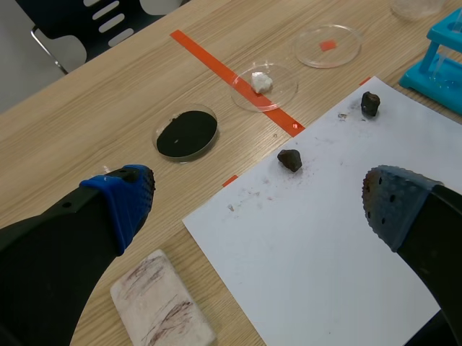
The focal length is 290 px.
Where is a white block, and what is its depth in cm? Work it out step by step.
Pixel: (163, 310)
Opposite edges: (127, 332), (189, 294)
Size in the image = sqrt((189 - 127)^2 + (332 - 294)^2) = 73 px
Physical size ≈ 6.3 cm
Distance from the camera = focal length * physical size / size in the image = 290 * 6.3 / 73 = 25.0 cm
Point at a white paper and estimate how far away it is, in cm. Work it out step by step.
Pixel: (339, 246)
Opposite edges: (293, 139), (427, 320)
Size in the image = sqrt((427 - 293)^2 + (320 - 139)^2) = 225 px
Physical size ≈ 21.2 cm
Distance from the camera = focal length * physical size / size in the image = 290 * 21.2 / 225 = 27.3 cm
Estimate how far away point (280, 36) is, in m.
0.44
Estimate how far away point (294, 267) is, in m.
0.26
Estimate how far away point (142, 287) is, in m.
0.27
